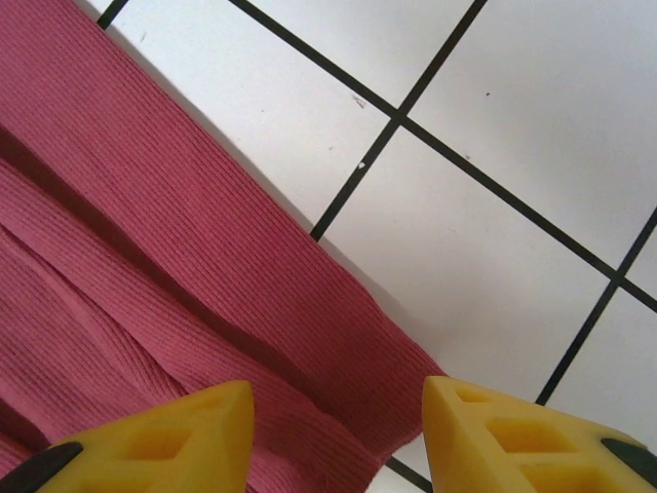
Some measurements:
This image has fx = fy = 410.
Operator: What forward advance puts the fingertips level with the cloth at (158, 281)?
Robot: 4.4 cm.
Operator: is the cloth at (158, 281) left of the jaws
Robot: Yes.
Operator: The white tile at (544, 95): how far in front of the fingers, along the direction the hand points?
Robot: 9.0 cm.
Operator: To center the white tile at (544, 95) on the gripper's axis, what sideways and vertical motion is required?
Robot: 7.7 cm right, 5.8 cm up.
